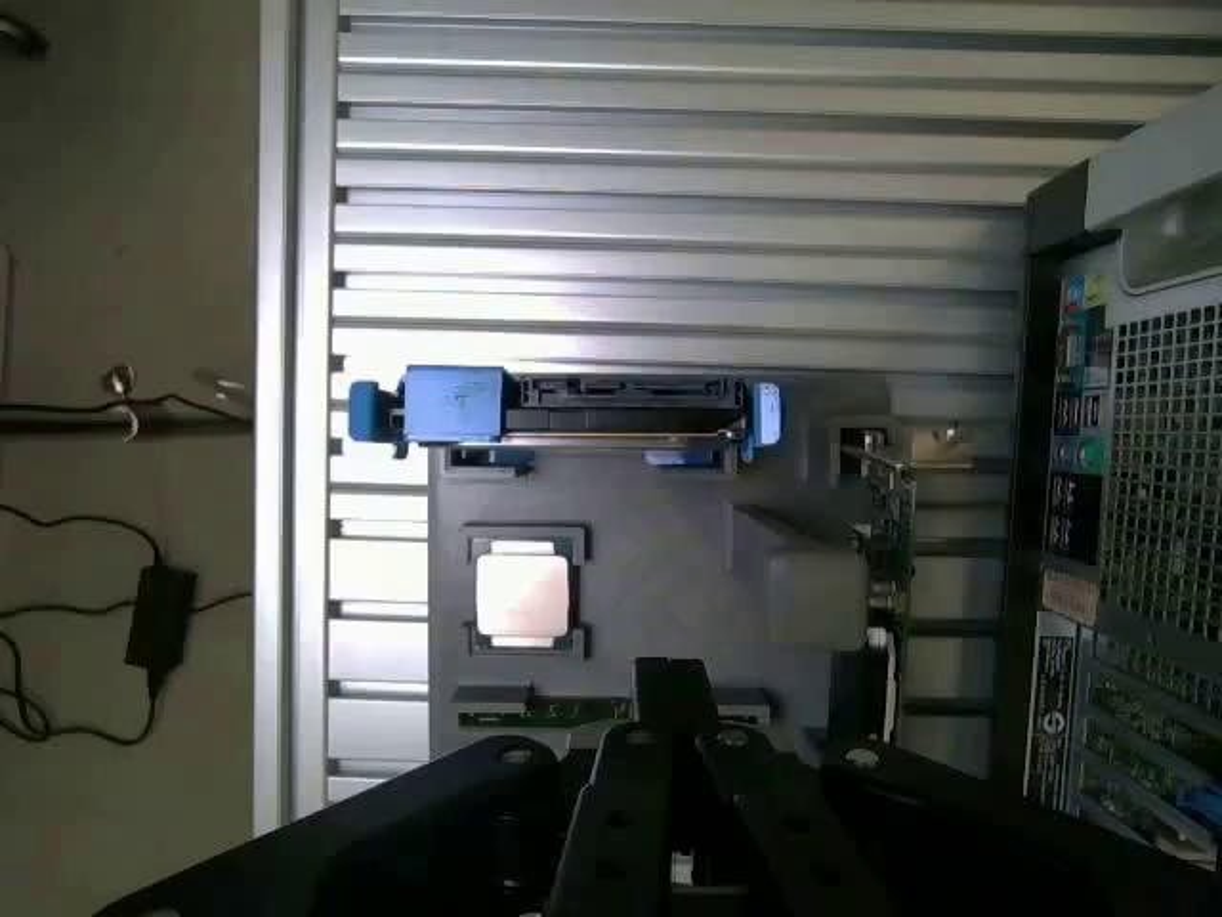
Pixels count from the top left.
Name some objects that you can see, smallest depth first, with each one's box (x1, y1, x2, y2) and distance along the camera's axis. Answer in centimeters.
blue and black bracket: [349, 367, 783, 472], 20.0 cm
black power adapter: [124, 564, 197, 701], 122.5 cm

